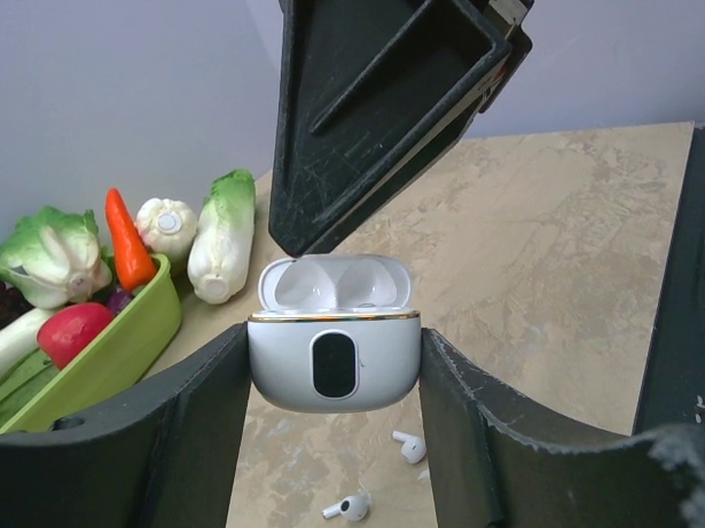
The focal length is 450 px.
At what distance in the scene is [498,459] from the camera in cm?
6.6

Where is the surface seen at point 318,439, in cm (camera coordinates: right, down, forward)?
(-2.7, 13.6, 34.6)

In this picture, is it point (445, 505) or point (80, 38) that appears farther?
point (80, 38)

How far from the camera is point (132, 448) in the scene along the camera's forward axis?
67 millimetres

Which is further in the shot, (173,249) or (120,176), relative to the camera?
(120,176)

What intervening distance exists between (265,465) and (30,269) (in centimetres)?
36.7

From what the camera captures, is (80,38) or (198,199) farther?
(198,199)

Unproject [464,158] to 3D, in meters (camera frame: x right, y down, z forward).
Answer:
(0.165, -0.154, 0.652)

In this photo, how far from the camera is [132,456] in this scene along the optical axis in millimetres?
67

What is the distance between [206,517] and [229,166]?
0.804 metres

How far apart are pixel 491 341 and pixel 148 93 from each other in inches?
25.58

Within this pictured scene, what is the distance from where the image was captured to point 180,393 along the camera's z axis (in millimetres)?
90

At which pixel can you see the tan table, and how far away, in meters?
(559, 276), 0.395 meters

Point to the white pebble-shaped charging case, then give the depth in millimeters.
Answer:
[334, 362], 129 millimeters

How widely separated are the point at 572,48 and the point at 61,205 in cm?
73.4

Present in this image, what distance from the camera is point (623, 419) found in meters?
0.277

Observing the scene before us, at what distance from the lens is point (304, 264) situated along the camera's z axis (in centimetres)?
14.7

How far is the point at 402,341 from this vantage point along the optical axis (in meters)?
0.130

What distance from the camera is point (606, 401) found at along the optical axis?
0.290 m
